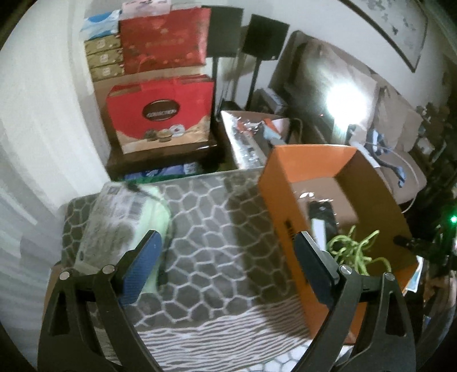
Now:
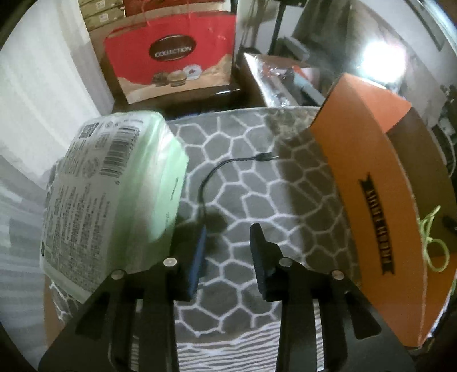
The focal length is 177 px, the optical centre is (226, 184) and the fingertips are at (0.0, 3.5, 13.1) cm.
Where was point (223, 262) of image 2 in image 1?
[191, 273]
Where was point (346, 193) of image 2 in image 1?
[279, 231]
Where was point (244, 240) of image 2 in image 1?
[204, 261]
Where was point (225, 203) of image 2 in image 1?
[192, 238]
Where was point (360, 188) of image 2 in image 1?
[285, 227]
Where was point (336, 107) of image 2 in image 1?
[271, 171]
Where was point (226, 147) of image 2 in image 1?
[195, 202]
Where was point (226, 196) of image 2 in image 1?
[193, 234]
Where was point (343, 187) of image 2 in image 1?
[277, 226]
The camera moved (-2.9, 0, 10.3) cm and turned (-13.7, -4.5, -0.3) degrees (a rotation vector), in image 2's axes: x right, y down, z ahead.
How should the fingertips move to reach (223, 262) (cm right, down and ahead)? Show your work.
Match in image 1: (191, 273)
Lens distortion: too large to triangulate
Estimated depth ≈ 14.4 cm
Right of the camera ≈ -0.3 cm
Down from the camera ≈ 6.8 cm
Offset = (right, down, depth) - fingertips = (-0.3, 6.8, 14.4) - (0.0, 3.5, 13.1) = (-0.3, 3.3, 1.3) cm
Would the fingertips close on that exact spot? no
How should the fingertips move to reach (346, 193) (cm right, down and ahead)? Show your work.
Match in image 1: (279, 231)
Lens distortion: too large to triangulate
Estimated depth ≈ 16.4 cm
Right of the camera ≈ 13.3 cm
Down from the camera ≈ 1.0 cm
Offset = (right, down, depth) - fingertips = (13.3, 1.0, 16.4) - (0.0, 3.5, 13.1) = (13.3, -2.5, 3.3) cm
Would the fingertips close on that exact spot? no
